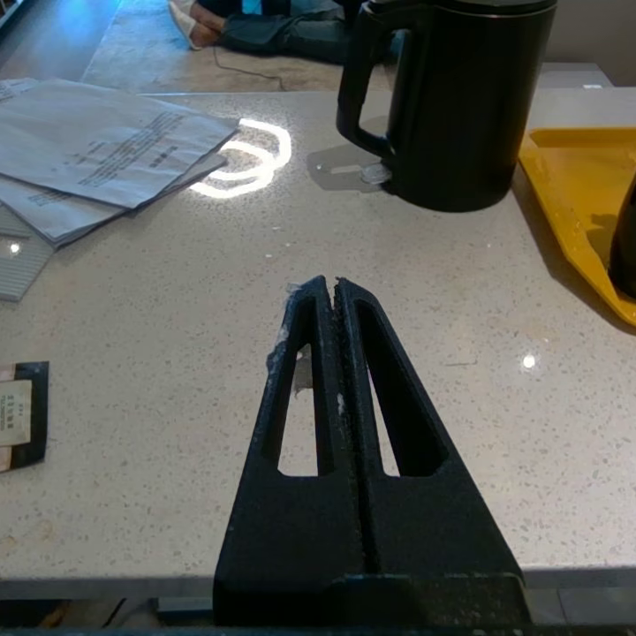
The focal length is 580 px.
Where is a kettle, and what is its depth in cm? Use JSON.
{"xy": [475, 41], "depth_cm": 45.1}
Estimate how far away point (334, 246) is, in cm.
52.7
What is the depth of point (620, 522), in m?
0.349
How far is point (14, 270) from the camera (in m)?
0.498
